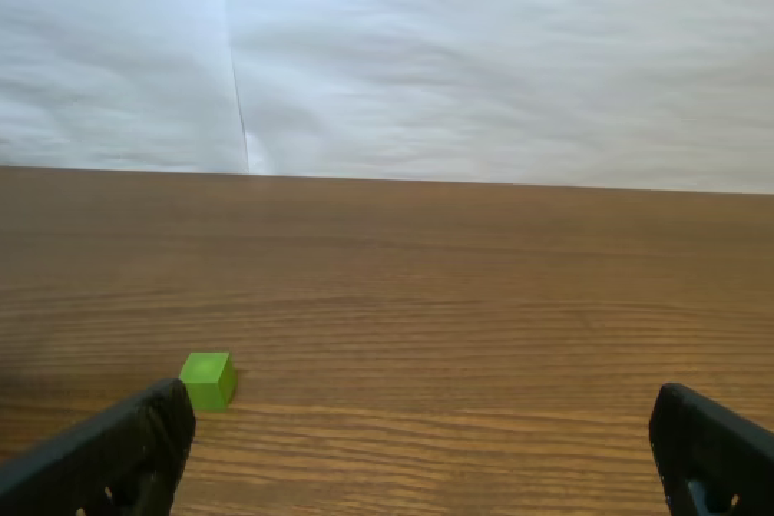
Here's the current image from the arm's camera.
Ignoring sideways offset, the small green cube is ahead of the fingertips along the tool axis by 155 mm.
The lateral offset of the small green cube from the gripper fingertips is 138 mm left.
